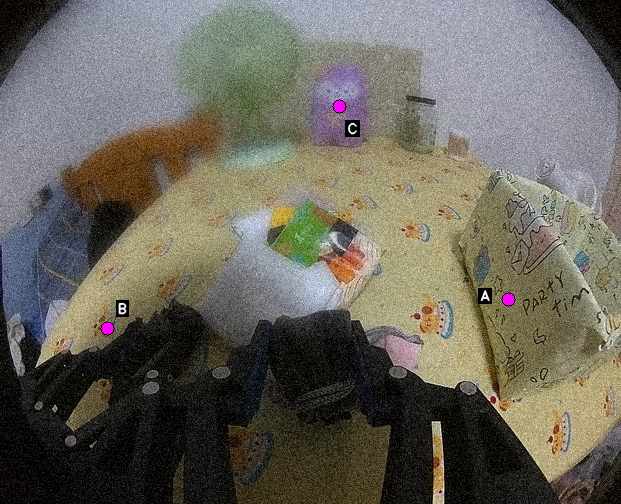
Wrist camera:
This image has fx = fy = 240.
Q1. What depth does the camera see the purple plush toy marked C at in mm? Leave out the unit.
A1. 444

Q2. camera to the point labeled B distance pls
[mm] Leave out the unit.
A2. 168

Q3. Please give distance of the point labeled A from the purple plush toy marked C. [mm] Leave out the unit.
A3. 504

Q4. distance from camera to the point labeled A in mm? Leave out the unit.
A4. 119

